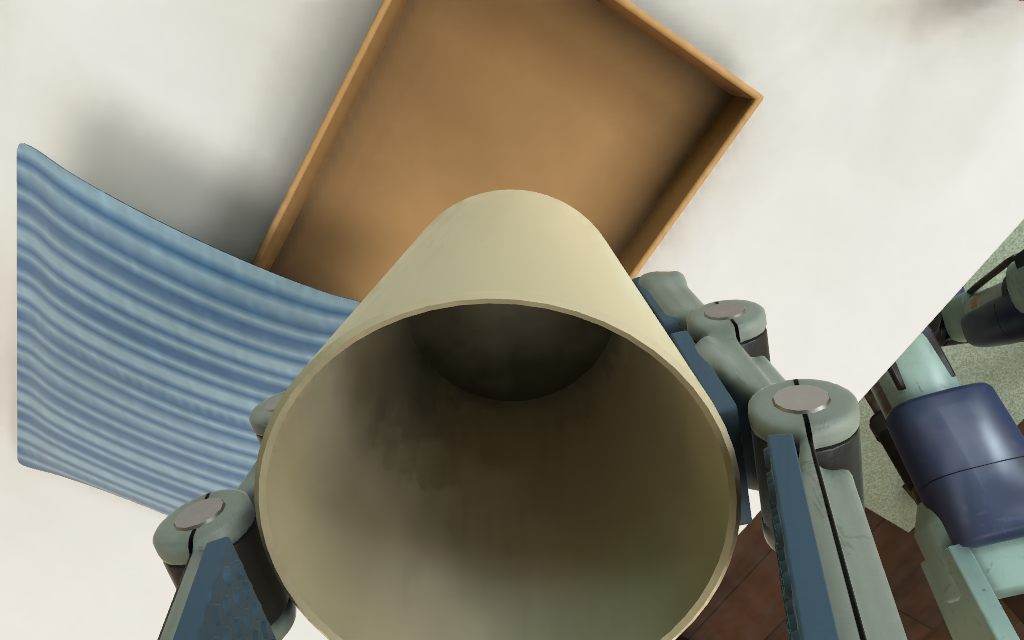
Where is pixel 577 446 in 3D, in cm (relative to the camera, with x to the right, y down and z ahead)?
(1.7, 3.3, 18.1)

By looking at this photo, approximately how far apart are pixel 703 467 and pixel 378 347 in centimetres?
8.8

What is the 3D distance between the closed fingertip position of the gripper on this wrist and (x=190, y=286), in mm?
177

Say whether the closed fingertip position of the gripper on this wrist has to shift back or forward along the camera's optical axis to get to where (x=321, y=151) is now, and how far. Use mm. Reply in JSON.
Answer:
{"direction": "forward", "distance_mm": 135}

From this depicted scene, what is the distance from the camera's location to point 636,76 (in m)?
0.311

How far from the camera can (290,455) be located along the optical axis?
117 mm

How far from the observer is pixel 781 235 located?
1.116ft

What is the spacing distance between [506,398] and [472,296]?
0.400ft

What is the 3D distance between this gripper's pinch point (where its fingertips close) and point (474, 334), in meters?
0.039

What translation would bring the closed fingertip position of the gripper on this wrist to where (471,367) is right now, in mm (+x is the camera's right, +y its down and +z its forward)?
(-12, 1, 40)

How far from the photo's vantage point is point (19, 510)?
0.404 metres

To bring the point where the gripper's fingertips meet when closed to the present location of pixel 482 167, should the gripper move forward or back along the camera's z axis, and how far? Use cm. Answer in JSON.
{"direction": "forward", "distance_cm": 15.7}

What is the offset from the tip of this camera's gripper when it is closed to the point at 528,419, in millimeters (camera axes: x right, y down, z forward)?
(5, 15, 33)

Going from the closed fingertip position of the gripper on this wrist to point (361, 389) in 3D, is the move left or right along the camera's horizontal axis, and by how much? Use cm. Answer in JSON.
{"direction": "left", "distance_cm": 3.5}

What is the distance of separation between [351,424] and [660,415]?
67 mm

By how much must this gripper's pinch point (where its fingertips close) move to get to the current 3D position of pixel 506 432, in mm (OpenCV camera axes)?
(-2, 18, 28)

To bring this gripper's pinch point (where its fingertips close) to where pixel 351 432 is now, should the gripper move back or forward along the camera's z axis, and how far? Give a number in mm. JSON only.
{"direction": "back", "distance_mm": 20}

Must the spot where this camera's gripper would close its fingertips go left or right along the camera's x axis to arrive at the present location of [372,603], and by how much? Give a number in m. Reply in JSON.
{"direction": "left", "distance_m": 0.026}

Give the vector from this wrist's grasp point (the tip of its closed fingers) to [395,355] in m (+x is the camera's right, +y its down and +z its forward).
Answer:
(-0.032, -0.004, 0.019)

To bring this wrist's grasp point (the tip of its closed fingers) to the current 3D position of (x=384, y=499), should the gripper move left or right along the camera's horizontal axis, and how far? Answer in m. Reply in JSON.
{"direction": "left", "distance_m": 0.028}
